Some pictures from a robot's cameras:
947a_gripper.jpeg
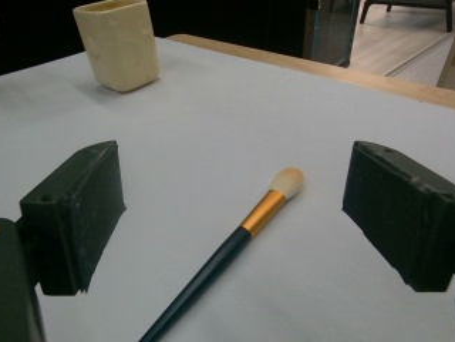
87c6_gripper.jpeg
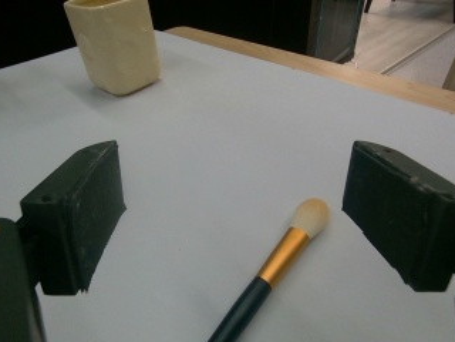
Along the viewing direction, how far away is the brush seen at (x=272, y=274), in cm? In camera coordinates, the brush seen at (x=272, y=274) has a depth of 18.4 centimeters.
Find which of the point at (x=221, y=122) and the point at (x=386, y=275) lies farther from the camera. Of the pair the point at (x=221, y=122) and the point at (x=386, y=275), the one farther out is the point at (x=221, y=122).
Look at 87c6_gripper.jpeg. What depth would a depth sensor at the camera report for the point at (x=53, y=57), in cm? The range from the camera to the point at (x=53, y=57) is 55.6 centimeters.
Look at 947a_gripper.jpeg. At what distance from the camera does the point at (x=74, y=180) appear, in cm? The point at (x=74, y=180) has a depth from the camera of 7.5 centimeters.
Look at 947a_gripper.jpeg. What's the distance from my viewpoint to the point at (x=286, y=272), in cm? The point at (x=286, y=272) has a depth from the camera of 19.4 centimeters.
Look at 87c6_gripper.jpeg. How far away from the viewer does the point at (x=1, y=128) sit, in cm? The range from the camera to the point at (x=1, y=128) is 36.1 centimeters.
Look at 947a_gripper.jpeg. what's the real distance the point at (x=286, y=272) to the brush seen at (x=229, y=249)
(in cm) The segment joining the point at (x=286, y=272) and the brush seen at (x=229, y=249) has a length of 3.8 centimeters.
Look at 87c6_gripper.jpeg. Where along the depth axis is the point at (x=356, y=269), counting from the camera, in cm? The point at (x=356, y=269) lies at roughly 19.2 centimeters from the camera.
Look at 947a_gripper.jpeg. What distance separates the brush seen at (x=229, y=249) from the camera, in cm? The brush seen at (x=229, y=249) has a depth from the camera of 20.1 centimeters.
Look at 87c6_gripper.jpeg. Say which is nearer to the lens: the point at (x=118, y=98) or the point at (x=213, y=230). In the comparison between the point at (x=118, y=98) and the point at (x=213, y=230), the closer to the camera is the point at (x=213, y=230).
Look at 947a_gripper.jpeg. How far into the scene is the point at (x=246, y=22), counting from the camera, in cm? The camera depth at the point at (x=246, y=22) is 154.1 centimeters.
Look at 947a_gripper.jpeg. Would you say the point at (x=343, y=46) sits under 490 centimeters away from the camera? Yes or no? yes
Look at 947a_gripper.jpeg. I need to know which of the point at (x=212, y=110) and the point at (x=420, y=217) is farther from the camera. Between the point at (x=212, y=110) and the point at (x=420, y=217), the object deeper in the scene is the point at (x=212, y=110).
